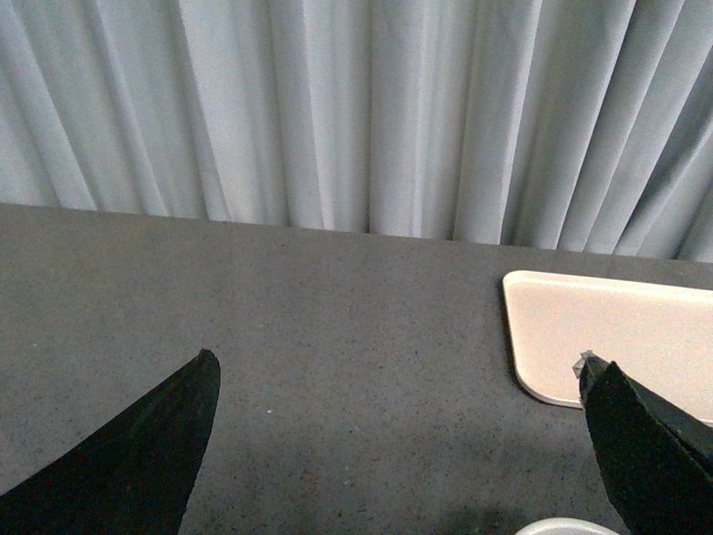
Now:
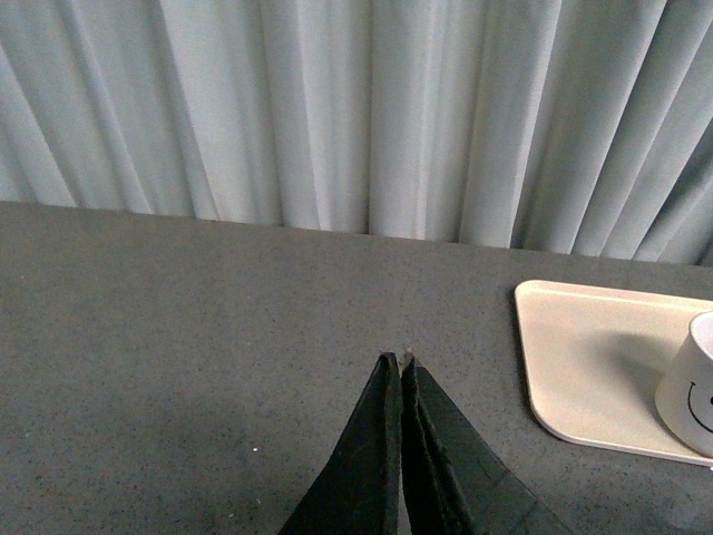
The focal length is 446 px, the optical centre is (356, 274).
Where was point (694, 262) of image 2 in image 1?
[670, 256]
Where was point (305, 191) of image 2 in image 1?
[310, 192]
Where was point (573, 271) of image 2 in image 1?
[558, 264]
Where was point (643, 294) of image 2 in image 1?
[621, 283]
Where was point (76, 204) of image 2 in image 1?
[97, 208]
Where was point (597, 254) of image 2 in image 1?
[580, 250]
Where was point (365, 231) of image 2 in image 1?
[367, 231]
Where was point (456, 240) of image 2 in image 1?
[450, 238]
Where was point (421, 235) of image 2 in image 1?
[418, 234]
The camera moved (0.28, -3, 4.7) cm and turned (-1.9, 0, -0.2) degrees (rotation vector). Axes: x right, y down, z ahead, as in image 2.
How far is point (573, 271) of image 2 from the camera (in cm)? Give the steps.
Same point in image 1: (558, 264)
Lens distortion: small
Corrected for the turn = (558, 264) rotated by (1.9, 0, 0.2) degrees = (558, 250)
Disparity in y = 250 - 271 = -21 px
Pixels from centre = 250 - 274 = -24 px
Depth = (focal length × move down - pixels from centre × move ahead) / disparity = (446 × (-3) - (-24) × 4.7) / (-21) = (-1338 - (-112.8)) / (-21) = -1225.2 / (-21) = 58.3 cm
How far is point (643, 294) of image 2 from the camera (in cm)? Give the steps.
Same point in image 1: (621, 283)
Lens distortion: small
Corrected for the turn = (621, 283) rotated by (1.9, 0, 0.2) degrees = (621, 269)
Disparity in y = 269 - 294 = -25 px
Pixels from centre = 269 - 274 = -5 px
Depth = (focal length × move down - pixels from centre × move ahead) / disparity = (446 × (-3) - (-5) × 4.7) / (-25) = (-1338 - (-23.5)) / (-25) = -1314.5 / (-25) = 52.6 cm
